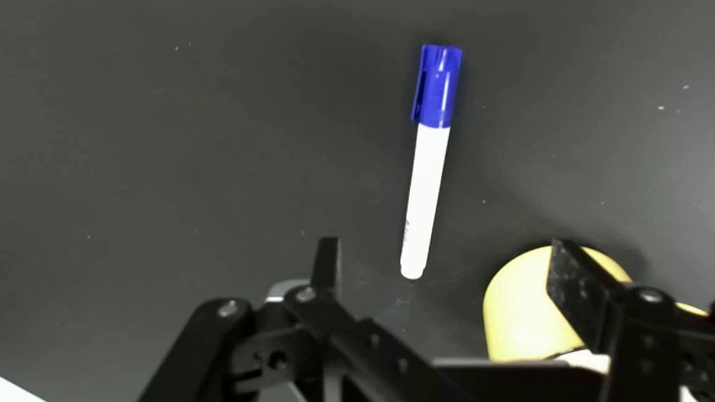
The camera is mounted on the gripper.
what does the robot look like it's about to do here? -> Probably pick up the marker
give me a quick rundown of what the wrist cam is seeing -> A white marker with a blue cap lies on a dark surface with a few light specks on it. Black gripper parts fill the bottom of the view, and something yellow with a rounded edge is partly hidden behind them at the lower right.
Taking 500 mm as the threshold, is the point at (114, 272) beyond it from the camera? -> no
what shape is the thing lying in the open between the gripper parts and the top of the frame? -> It's long, thin and roughly cylindrical.
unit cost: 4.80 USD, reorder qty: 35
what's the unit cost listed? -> The unit cost is 4.80 USD.
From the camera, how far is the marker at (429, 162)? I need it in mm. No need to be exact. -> about 239 mm
